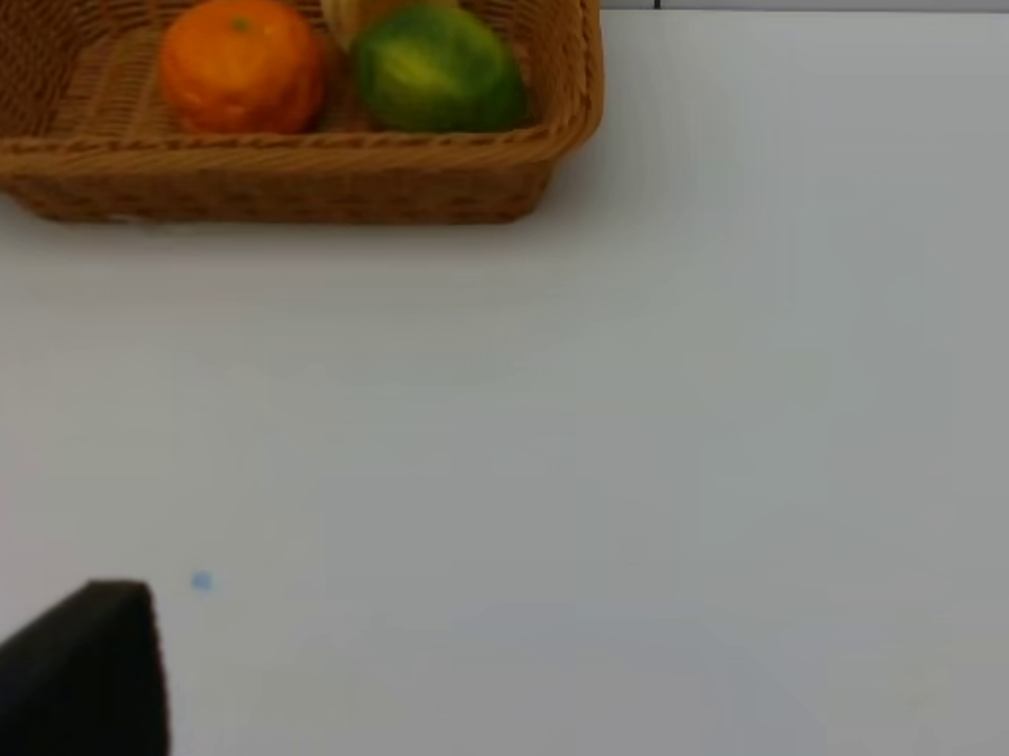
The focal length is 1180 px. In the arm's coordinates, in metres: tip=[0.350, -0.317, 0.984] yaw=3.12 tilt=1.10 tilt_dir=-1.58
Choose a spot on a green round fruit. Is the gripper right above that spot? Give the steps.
Green round fruit: at (433, 73)
Going straight down, the gripper lands: below the image
Gap right in the image ~ -0.068 m
Gap up in the image ~ 0.362 m
Image right, in the arm's axes = (cos(yaw), sin(yaw)) = (cos(3.12), sin(3.12)) = (-1.000, 0.022)
Image up, in the arm's axes = (-sin(yaw), cos(yaw)) = (-0.022, -1.000)
Move = gap right * image right + gap up * image up = -0.068 * (-1.000, 0.022) + 0.362 * (-0.022, -1.000) = (0.060, -0.363) m
New position = tip + move = (0.350, -0.317) + (0.060, -0.363) = (0.410, -0.680) m
Distance to move = sqrt(0.060**2 + (-0.363)**2) = 0.368 m
Lined up (within 0.02 m)? 0.368 >= 0.02, so no
